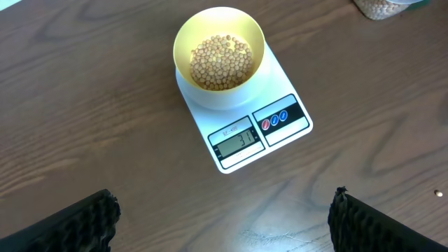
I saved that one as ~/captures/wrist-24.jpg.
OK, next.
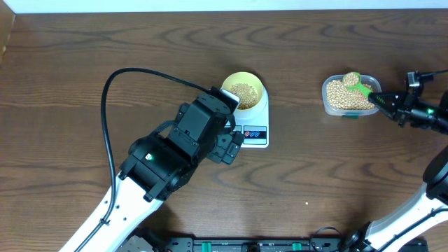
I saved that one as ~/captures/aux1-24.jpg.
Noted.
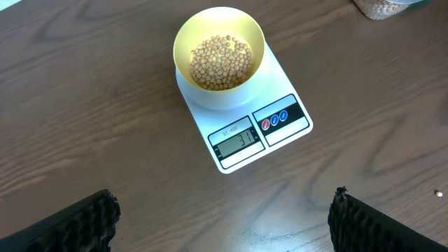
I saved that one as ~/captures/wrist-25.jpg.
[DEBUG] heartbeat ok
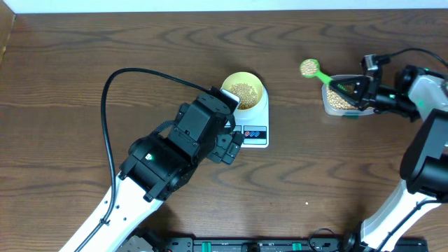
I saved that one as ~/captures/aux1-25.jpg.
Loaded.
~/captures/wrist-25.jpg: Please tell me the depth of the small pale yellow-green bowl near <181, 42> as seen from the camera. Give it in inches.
12.0 in.
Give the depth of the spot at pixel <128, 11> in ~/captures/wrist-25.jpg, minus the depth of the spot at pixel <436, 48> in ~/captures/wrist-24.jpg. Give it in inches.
2.5 in.
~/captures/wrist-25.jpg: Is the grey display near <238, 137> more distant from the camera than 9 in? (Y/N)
Y.
